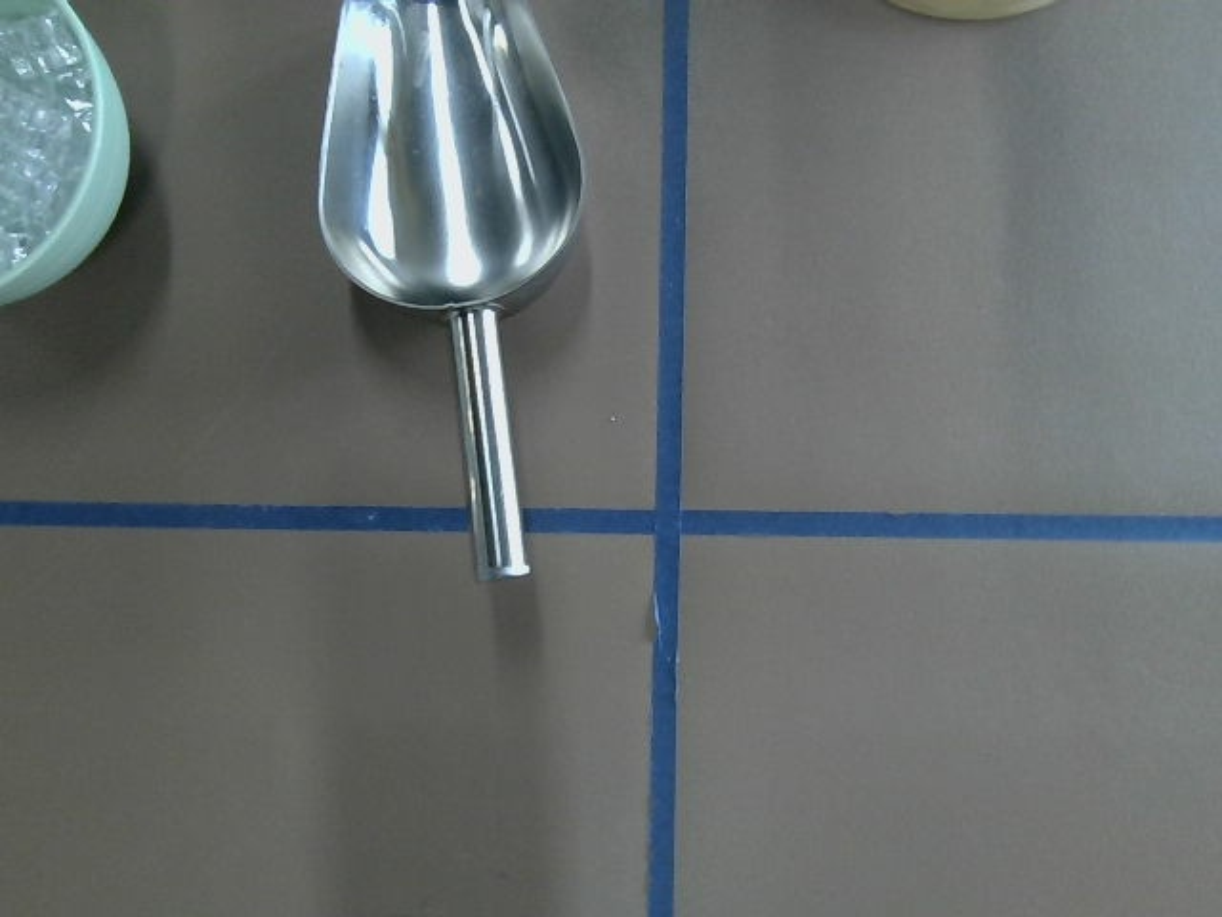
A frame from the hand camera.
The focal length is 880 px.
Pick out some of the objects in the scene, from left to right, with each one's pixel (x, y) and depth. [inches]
light green bowl: [83, 224]; 12.4 in
metal scoop: [451, 184]; 13.2 in

